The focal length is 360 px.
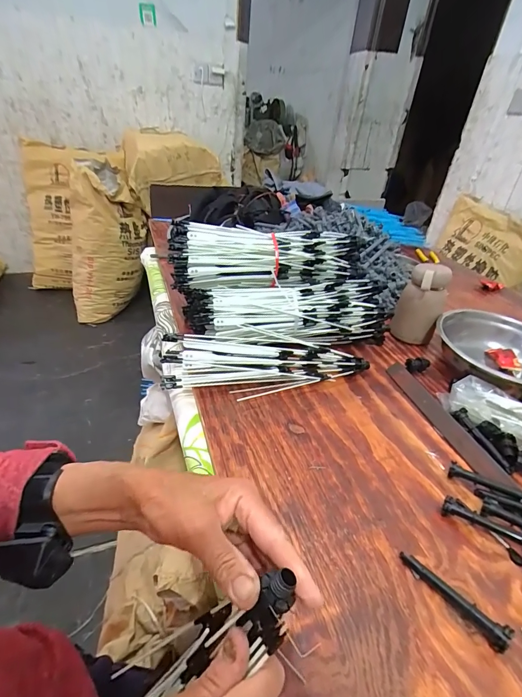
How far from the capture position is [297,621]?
299 mm

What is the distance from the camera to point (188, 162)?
6.812 feet

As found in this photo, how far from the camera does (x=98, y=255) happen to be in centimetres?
215.3

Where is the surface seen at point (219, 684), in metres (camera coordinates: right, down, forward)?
(-0.024, 0.198, 0.210)

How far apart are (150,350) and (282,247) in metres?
0.434

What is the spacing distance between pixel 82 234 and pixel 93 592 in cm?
189.9

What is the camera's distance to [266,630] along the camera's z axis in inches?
8.49

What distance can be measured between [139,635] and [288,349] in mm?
577

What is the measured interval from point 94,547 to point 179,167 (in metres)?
1.982

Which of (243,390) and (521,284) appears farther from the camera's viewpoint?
(521,284)

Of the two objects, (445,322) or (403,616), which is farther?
(445,322)

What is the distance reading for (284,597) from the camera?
0.725 ft

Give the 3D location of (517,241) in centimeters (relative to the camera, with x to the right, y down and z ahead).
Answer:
(125.8, -52.5, 175.1)

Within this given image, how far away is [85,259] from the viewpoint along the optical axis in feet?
7.221

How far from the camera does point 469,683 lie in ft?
0.906

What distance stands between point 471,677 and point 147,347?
803 millimetres

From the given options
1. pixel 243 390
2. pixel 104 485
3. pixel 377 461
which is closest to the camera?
pixel 104 485

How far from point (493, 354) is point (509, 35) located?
2200mm

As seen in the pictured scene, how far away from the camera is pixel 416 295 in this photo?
65.5cm

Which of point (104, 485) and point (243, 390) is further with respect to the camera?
point (243, 390)

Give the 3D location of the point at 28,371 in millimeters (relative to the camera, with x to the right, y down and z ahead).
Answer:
(-1200, 118, 1837)

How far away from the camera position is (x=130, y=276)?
7.470 feet

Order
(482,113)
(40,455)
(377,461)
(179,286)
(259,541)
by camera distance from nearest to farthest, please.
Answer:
(259,541), (40,455), (377,461), (179,286), (482,113)
